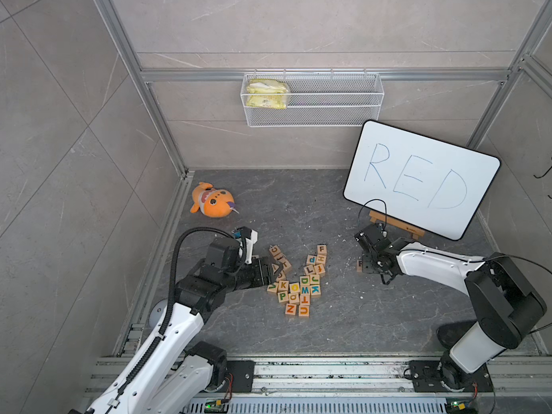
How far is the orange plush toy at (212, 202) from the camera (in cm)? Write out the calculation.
Edges: (208, 216), (215, 187)
Real size: about 10.7 cm
Size in the image = sqrt((215 - 208)^2 + (216 - 187)^2) = 30 px
Focal length: about 290 px
Distance = focal length * real size / size in the image = 290 * 10.7 / 30 = 103.4 cm
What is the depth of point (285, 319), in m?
0.850
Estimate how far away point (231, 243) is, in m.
0.600
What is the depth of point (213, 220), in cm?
108.0
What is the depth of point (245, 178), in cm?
121.0
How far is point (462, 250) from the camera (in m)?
0.994
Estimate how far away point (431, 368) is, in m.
0.759
